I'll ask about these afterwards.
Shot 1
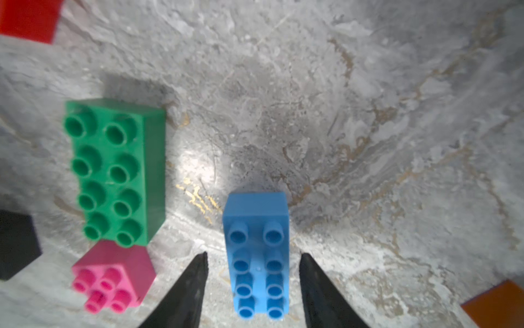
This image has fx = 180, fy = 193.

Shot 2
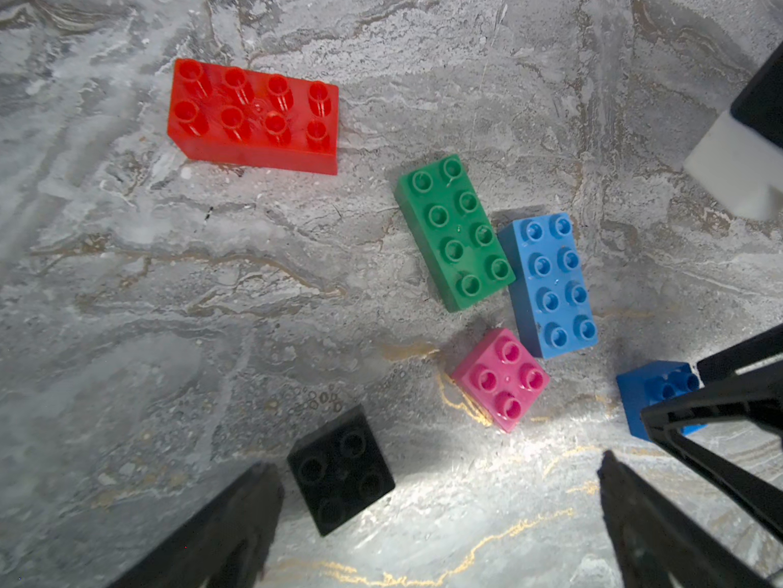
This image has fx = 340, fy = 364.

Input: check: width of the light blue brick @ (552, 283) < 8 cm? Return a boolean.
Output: True
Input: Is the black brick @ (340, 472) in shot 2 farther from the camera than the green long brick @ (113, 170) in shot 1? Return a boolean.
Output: True
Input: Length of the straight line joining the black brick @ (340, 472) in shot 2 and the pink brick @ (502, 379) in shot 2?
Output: 7.5 cm.
